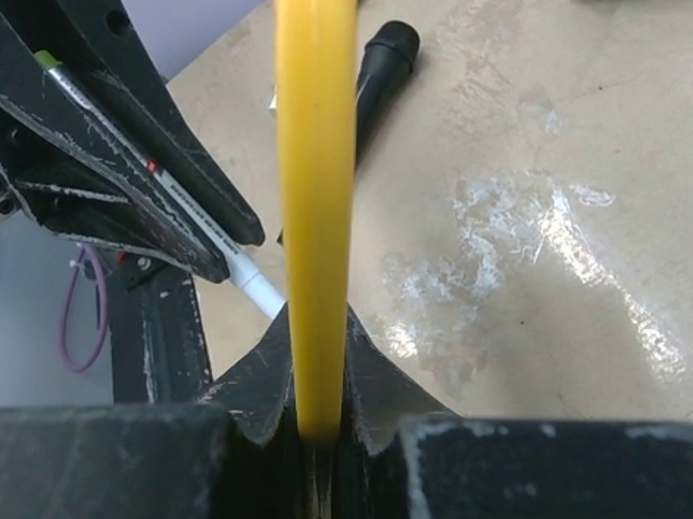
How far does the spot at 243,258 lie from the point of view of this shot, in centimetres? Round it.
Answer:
18 cm
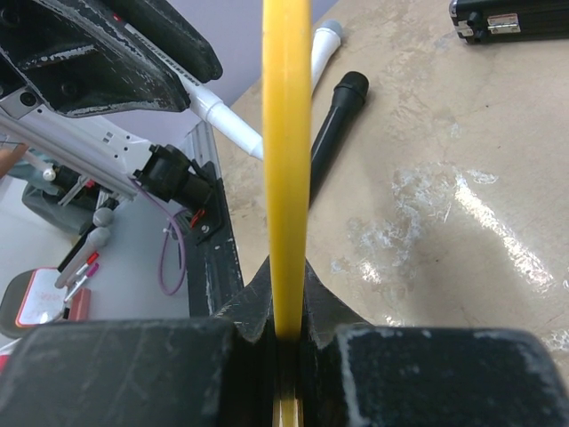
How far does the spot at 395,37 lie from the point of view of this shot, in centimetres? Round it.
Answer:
55 cm
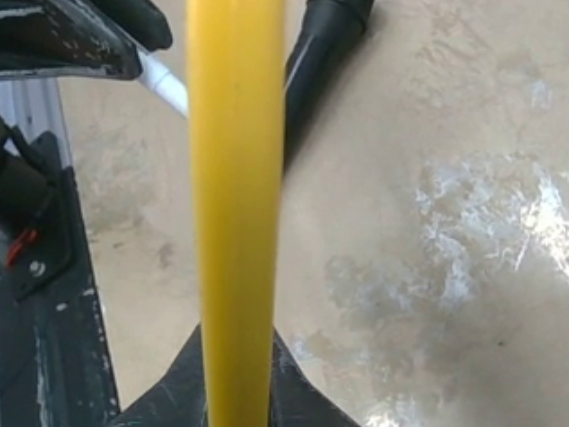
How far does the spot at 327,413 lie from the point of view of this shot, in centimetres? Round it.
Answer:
9 cm
